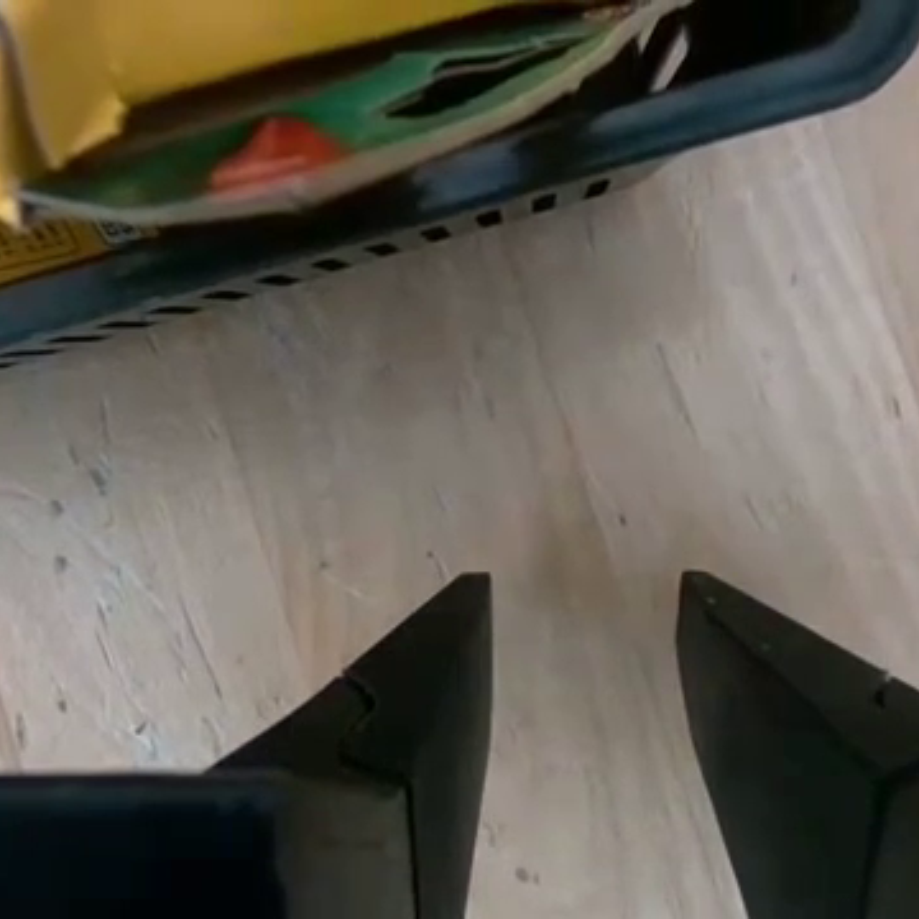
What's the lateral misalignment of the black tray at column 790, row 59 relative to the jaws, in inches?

0.5 inches to the right.

